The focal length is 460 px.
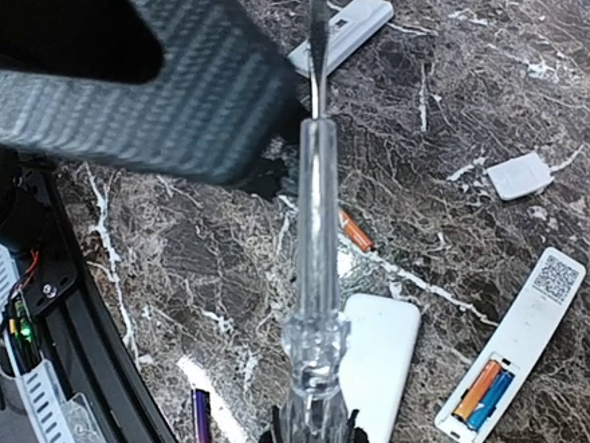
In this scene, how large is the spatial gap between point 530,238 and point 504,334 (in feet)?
0.285

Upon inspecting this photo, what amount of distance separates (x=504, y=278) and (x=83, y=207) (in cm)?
41.1

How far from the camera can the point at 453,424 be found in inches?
10.27

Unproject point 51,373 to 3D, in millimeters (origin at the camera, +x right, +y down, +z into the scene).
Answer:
(-227, 141, 371)

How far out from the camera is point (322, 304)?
0.271ft

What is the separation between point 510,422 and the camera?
10.49 inches

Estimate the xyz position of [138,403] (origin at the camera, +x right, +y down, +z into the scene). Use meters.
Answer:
(-0.129, 0.149, 0.343)

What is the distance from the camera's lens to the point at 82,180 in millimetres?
477

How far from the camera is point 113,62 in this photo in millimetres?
63

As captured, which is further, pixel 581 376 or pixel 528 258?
pixel 528 258

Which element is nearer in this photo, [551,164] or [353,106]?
[551,164]

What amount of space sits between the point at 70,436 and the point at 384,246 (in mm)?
314

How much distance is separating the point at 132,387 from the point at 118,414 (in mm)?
27

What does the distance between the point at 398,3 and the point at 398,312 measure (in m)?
0.358

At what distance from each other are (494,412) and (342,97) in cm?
30.8

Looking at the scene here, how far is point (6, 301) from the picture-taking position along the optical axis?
16.75 inches

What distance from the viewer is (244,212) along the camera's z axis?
1.309 ft

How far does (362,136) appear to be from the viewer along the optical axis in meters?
0.404

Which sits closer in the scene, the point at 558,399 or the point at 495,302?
the point at 558,399

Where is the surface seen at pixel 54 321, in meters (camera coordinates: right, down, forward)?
(-0.235, 0.097, 0.400)

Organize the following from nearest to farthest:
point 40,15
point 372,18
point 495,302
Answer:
point 40,15, point 495,302, point 372,18

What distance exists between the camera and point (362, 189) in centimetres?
37.8

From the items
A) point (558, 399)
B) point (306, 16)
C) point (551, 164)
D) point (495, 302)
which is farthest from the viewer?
point (306, 16)
